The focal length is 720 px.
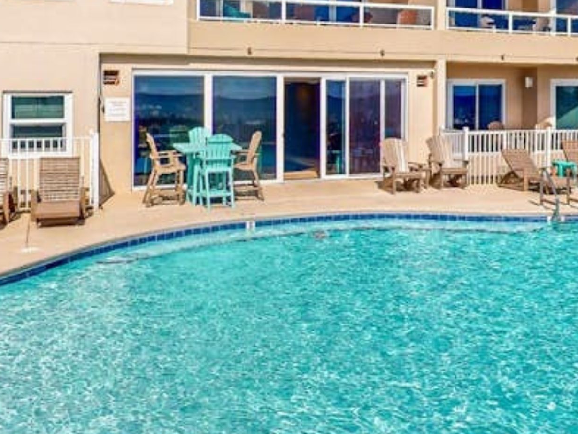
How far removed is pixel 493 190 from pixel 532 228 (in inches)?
139

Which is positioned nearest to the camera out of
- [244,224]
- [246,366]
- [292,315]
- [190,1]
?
[246,366]

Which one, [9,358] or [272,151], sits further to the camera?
[272,151]

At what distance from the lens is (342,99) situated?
18239mm

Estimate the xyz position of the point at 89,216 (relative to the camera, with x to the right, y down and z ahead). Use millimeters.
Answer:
(-3787, -69, 13818)

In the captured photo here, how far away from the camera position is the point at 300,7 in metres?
17.4

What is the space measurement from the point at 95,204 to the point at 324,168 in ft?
20.3

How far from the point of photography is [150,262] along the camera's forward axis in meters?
11.5

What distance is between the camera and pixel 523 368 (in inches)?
291

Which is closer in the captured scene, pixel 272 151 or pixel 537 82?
pixel 272 151

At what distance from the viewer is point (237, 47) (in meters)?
16.5

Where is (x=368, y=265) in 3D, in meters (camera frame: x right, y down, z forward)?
(1.25, 0.72, 11.34)

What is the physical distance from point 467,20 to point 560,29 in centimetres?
284

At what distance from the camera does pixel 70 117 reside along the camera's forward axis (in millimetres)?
15226

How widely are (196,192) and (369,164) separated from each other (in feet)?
18.5

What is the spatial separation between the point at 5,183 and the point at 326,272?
6466 millimetres

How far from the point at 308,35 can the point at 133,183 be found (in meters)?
5.44

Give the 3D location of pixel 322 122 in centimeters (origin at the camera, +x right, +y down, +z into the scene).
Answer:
(87, -247, 1816)

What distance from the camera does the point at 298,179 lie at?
18.2m

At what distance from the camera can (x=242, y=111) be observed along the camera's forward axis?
57.0ft

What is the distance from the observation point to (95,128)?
50.2ft

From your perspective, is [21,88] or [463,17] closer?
[21,88]

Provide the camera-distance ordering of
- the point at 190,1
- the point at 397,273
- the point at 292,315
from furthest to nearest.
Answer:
the point at 190,1 > the point at 397,273 > the point at 292,315
